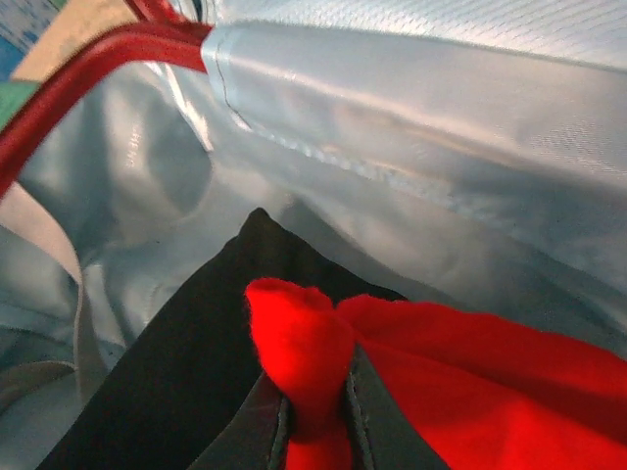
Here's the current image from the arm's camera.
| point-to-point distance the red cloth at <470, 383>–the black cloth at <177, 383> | 14.8 centimetres. |
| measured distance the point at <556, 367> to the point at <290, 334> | 12.8 centimetres. |
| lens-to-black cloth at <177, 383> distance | 20.4 centimetres. |
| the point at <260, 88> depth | 19.7 centimetres. |
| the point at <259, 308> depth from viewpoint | 7.5 centimetres. |
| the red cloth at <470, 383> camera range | 13.7 centimetres. |
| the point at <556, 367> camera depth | 14.5 centimetres. |
